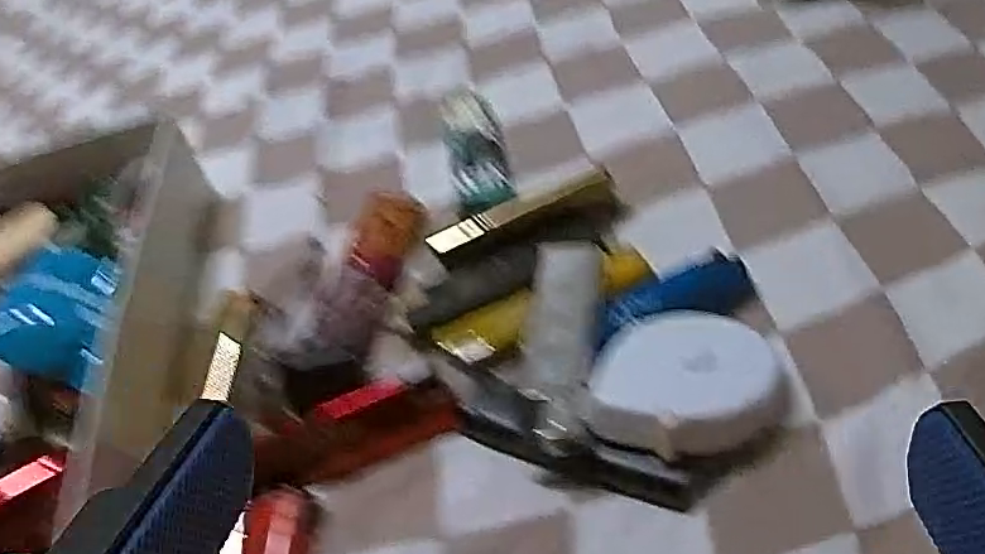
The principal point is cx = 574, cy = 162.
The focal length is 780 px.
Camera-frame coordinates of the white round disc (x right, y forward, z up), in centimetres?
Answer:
(2.8, 21.7, -5.6)
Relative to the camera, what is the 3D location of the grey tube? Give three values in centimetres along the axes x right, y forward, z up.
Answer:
(-0.6, 24.7, -4.1)
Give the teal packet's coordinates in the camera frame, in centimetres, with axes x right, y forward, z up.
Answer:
(-4.7, 33.5, 1.9)
